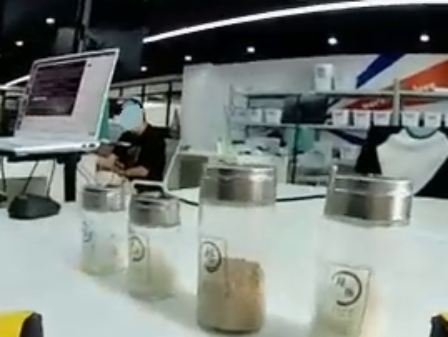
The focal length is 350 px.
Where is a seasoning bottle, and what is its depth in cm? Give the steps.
Location: (157, 249)
Opposite edges: (129, 246), (181, 247)
Size in the image = sqrt((181 - 129)**2 + (247 - 246)**2) = 52 px
Actual size ~ 4.4 cm
Depth = focal length * actual size / size in the image = 350 * 4.4 / 52 = 29.6 cm
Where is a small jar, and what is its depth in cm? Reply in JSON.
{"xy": [367, 207], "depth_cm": 17.8}
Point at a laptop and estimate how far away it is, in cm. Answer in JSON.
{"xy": [60, 112], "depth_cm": 83.2}
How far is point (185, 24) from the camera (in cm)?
479.2
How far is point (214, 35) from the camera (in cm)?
539.5
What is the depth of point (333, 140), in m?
5.317
